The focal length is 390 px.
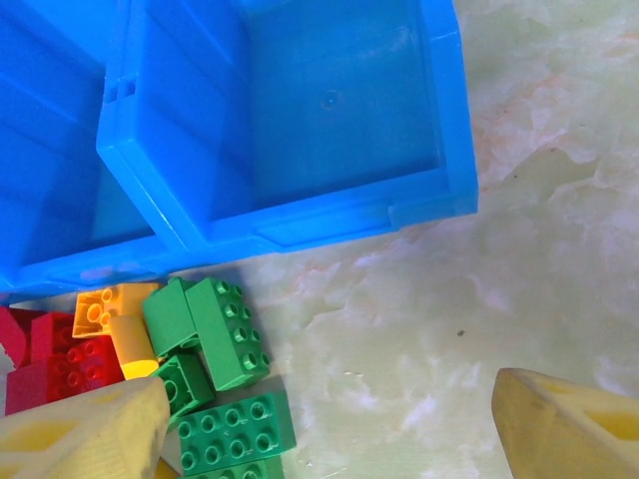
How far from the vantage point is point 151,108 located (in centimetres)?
19.5

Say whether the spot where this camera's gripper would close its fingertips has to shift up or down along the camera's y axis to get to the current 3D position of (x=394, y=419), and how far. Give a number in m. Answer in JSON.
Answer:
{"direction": "down", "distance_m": 0.059}

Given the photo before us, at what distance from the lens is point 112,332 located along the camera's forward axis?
0.729ft

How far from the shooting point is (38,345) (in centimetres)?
26.7

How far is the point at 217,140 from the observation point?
25.1 centimetres

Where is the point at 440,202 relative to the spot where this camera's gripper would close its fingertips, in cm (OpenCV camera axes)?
(5.4, -5.4, 8.9)

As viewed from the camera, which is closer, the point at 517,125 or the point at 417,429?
the point at 417,429

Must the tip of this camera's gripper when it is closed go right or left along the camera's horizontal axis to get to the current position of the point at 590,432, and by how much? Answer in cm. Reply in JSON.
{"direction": "right", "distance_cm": 4.1}

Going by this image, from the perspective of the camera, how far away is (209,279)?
0.235 m

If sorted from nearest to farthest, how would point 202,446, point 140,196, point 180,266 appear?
point 140,196
point 202,446
point 180,266

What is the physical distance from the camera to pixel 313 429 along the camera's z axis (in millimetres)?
220

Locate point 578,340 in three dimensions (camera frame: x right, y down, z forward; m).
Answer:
(0.126, 0.049, 0.189)

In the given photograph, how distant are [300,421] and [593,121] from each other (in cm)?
23.8

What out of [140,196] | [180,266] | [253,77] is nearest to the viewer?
[140,196]

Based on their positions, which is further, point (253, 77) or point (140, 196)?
point (253, 77)

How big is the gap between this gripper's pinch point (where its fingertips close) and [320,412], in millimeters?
142

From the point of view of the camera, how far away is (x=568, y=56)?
0.231 meters

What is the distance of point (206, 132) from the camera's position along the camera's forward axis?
0.240 meters

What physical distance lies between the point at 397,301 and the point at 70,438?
0.181 meters

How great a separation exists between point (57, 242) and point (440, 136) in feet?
0.941

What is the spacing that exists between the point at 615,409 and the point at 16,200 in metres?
0.343

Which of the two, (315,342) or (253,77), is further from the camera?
(253,77)

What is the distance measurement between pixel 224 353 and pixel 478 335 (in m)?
0.139

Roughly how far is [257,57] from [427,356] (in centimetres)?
26.2

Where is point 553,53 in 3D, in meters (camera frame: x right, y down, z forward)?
(0.142, -0.114, 0.235)

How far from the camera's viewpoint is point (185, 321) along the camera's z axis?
0.232 metres

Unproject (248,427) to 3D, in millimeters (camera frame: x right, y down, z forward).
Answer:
(-41, 103, 213)
